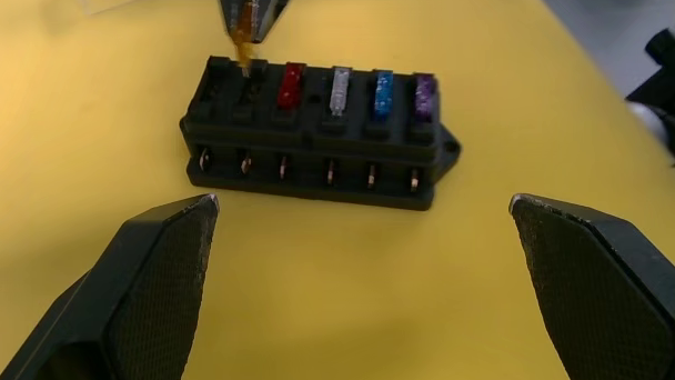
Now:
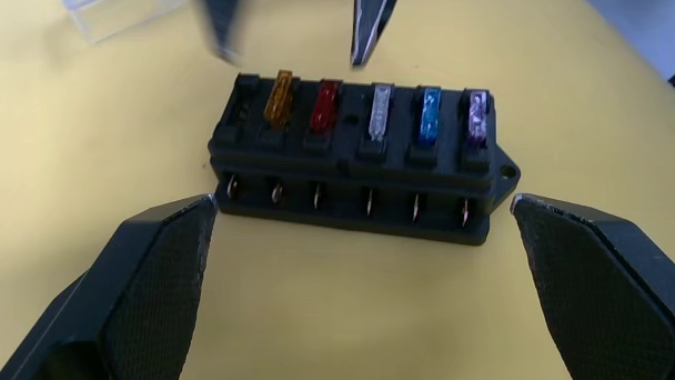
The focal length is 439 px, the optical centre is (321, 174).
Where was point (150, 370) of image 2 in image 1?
on the gripper
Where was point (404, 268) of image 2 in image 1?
[362, 228]
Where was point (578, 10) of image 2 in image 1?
[537, 18]
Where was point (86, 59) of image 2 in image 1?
[83, 29]
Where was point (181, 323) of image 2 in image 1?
on the gripper
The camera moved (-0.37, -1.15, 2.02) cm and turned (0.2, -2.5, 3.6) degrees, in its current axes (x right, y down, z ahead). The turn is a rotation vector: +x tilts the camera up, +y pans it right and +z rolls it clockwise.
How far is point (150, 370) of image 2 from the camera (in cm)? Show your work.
Match in image 1: it moves with the camera, so can't triangulate
Depth: about 6.7 cm
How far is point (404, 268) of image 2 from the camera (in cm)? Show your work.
Match in image 1: (362, 228)
Lens distortion: small
Without the rotation = (362, 228) rotated by (-0.2, 2.5, -3.6) degrees = (385, 227)
Disparity in y = 227 - 268 = -41 px
Pixels from centre = 227 - 174 = 53 px
Depth = (focal length * move down - pixels from centre * move ahead) / disparity = (439 * (-1.15) - 53 * 2.02) / (-41) = (-504.85 - 107.06) / (-41) = -611.91 / (-41) = 14.9 cm
